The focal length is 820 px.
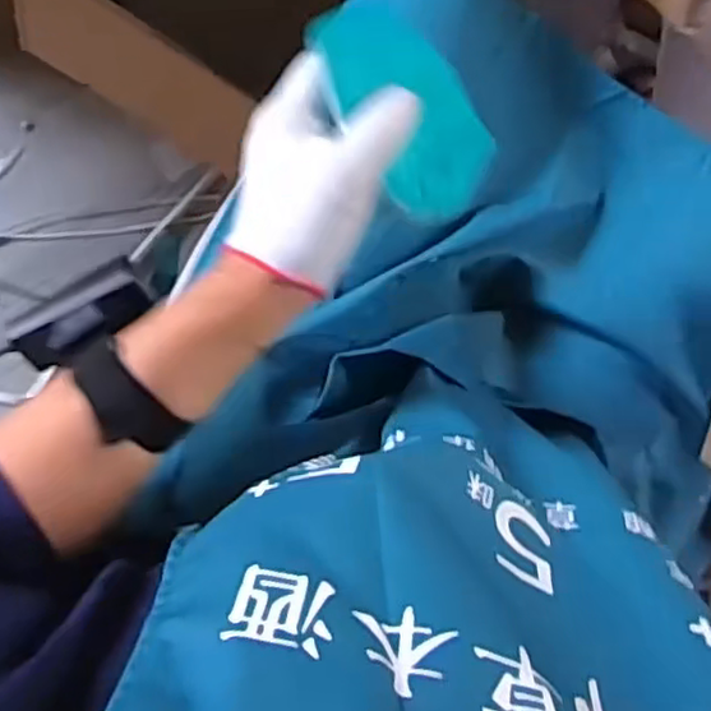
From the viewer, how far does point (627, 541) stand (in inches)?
15.45

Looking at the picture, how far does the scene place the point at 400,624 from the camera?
28.3cm

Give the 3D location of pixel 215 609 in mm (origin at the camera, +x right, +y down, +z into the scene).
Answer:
(-45, 82, 275)

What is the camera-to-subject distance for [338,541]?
306mm

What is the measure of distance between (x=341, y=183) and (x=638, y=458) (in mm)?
332

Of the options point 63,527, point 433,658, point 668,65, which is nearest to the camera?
point 433,658

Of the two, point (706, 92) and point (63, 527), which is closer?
point (63, 527)

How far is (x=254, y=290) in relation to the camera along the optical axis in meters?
0.393

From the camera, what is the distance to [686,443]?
582 mm

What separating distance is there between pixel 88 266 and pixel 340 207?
0.768 meters

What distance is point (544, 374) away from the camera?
23.88 inches

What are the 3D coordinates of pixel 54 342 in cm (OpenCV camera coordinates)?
(-14.6, -0.7, 40.4)

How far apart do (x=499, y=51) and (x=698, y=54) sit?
0.203 meters

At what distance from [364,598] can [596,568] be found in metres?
0.137

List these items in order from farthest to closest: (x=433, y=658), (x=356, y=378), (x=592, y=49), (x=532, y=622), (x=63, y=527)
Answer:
1. (x=592, y=49)
2. (x=356, y=378)
3. (x=63, y=527)
4. (x=532, y=622)
5. (x=433, y=658)

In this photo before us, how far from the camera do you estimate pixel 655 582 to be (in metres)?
0.369

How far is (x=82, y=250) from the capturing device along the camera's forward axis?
106.8 centimetres

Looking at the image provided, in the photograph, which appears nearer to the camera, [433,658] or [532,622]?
[433,658]

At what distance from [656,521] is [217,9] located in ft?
2.550

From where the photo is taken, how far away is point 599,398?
0.595 meters

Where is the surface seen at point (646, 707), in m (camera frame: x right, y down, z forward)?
(0.109, 0.131, 0.311)

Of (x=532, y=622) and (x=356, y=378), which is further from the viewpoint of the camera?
(x=356, y=378)

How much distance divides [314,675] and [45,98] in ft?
3.174
